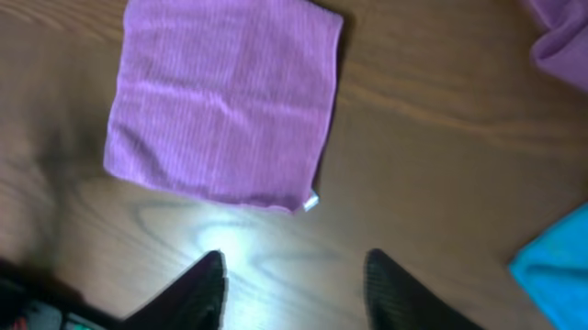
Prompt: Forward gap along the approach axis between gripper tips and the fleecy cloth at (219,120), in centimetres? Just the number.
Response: 30.6

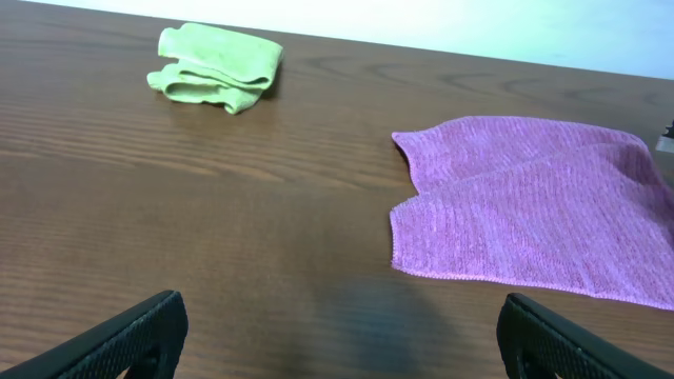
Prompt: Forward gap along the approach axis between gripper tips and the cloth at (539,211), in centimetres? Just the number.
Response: 21.2

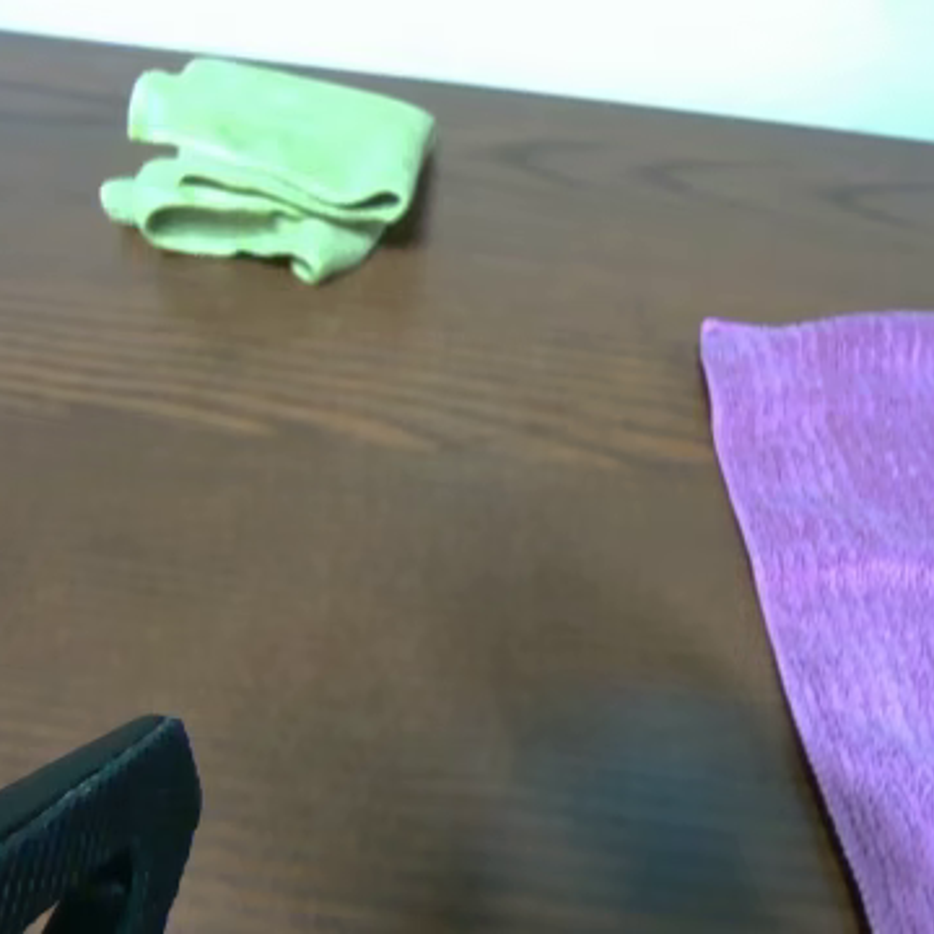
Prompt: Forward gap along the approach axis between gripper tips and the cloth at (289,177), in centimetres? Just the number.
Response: 32.2

